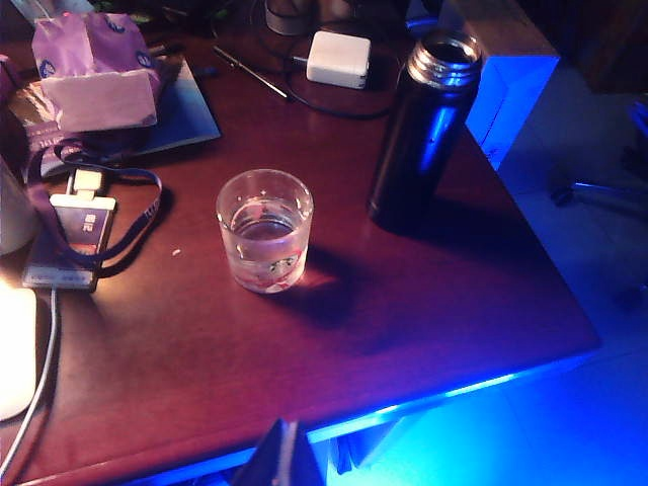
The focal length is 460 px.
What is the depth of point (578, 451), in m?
1.161
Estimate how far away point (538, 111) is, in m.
1.897
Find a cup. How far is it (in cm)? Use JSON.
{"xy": [264, 232], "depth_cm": 43.1}
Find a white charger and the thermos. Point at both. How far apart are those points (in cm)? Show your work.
White charger: pixel (336, 58), depth ≈ 59.9 cm
Thermos: pixel (421, 132), depth ≈ 37.8 cm
Offset in the image plane ≈ 16.4 cm
Depth offset = 59.9 - 37.8 = 22.1 cm
Distance = sqrt(offset in the image plane^2 + depth offset^2) = sqrt(16.4^2 + 22.1^2) = 27.5 cm
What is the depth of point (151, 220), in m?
0.461
